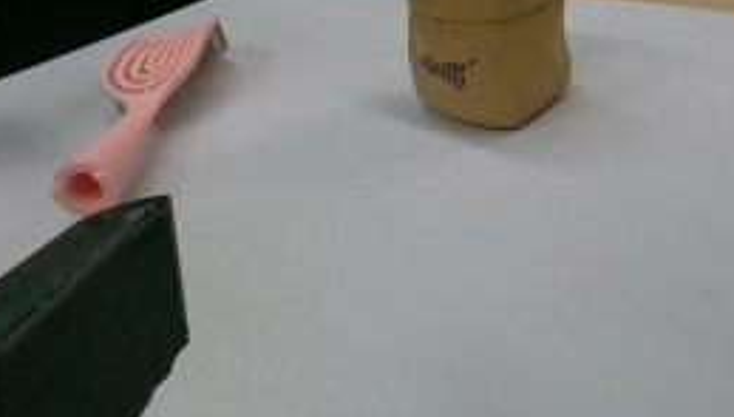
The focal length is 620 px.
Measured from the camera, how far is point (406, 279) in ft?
0.77

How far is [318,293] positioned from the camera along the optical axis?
0.24 m

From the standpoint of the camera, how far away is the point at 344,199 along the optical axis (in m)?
0.29

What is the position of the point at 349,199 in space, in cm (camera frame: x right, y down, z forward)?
(-0.7, -0.4, 28.6)

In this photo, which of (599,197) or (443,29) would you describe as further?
(443,29)

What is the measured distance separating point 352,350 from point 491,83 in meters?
0.14

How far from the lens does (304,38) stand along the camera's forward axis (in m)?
0.49

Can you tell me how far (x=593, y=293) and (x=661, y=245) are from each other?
0.111 ft

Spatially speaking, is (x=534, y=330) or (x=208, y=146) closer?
(x=534, y=330)

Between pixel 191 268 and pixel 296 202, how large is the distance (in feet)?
0.18

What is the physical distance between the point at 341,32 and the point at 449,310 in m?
0.32

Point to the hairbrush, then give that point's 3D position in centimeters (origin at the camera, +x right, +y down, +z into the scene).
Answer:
(148, 97), at (-13.1, -6.7, 38.3)

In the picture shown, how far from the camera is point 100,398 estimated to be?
0.08 meters

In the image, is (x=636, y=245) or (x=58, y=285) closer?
(x=58, y=285)

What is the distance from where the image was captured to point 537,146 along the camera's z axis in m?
0.28

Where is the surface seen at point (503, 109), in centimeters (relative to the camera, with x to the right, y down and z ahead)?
(6.6, -4.8, 29.3)

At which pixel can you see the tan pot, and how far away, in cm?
[486,26], 27.1 cm

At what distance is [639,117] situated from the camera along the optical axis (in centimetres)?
28.2

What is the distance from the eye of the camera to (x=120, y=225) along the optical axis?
0.272 feet
